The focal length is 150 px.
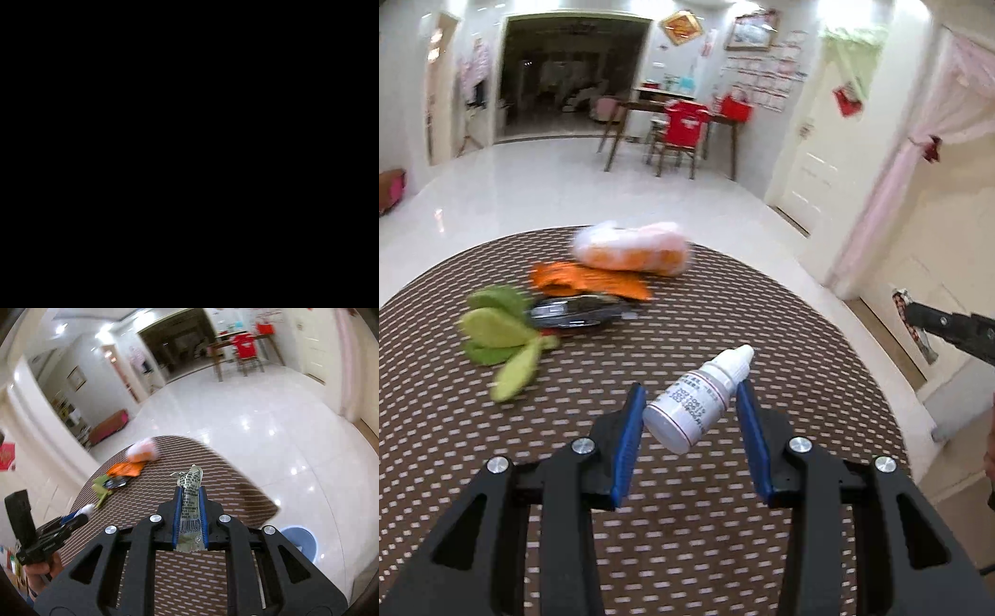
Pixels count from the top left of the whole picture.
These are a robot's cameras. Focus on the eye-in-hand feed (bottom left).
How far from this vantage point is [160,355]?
13.639ft

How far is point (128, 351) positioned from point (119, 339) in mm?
581

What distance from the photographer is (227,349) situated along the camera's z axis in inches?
124.91

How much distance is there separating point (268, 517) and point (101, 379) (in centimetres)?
351.0

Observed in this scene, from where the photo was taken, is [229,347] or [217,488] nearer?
[217,488]

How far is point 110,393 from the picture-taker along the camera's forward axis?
270.8 centimetres

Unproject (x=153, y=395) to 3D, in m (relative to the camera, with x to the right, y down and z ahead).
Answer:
(-1.021, -1.678, 3.835)

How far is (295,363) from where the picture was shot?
5.683ft

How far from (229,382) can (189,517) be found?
2.78m

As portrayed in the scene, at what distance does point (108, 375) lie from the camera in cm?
246.1

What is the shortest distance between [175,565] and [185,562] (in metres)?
0.02

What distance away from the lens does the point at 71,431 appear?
2932 millimetres

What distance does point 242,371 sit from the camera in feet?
8.41

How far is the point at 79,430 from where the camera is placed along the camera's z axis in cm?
300.3

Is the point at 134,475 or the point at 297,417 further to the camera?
the point at 297,417

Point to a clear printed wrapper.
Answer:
(190,498)

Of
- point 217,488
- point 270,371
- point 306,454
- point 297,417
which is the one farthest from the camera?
point 270,371

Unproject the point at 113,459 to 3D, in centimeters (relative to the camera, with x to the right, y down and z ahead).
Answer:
(-27.2, 1.6, 47.0)

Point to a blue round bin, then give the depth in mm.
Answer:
[300, 541], 462 mm
